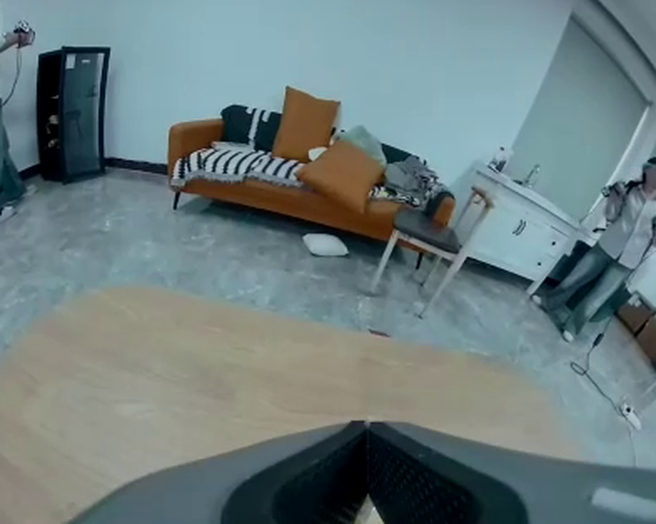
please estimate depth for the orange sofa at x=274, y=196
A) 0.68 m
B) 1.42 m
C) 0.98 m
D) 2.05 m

B

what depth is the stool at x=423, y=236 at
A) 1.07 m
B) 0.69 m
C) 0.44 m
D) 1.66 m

A

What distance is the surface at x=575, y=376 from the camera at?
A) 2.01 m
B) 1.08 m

B

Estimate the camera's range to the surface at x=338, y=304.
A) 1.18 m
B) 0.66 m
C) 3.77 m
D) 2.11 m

A

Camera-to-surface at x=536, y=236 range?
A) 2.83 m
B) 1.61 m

B

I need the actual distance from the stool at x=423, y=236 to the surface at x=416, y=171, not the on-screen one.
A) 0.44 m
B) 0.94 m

B

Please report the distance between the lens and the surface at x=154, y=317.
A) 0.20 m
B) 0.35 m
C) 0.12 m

B

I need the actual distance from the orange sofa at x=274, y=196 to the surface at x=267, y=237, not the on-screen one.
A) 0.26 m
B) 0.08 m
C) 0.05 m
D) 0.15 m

A

